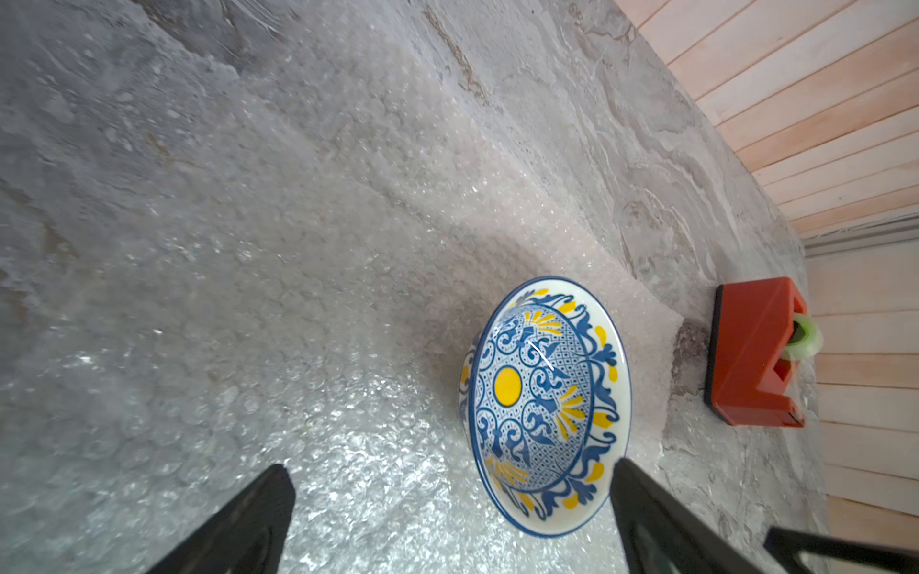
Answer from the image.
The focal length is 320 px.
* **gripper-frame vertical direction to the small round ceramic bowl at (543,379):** down
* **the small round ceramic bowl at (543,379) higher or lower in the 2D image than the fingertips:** higher
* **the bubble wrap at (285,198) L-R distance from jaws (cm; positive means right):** -8.4
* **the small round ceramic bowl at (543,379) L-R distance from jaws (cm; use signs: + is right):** +5.8
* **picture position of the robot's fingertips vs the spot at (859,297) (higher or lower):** lower
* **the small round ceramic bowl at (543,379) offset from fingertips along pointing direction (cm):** 9.6
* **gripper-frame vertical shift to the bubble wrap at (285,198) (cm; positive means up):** +5.5
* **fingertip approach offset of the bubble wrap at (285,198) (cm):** 10.3
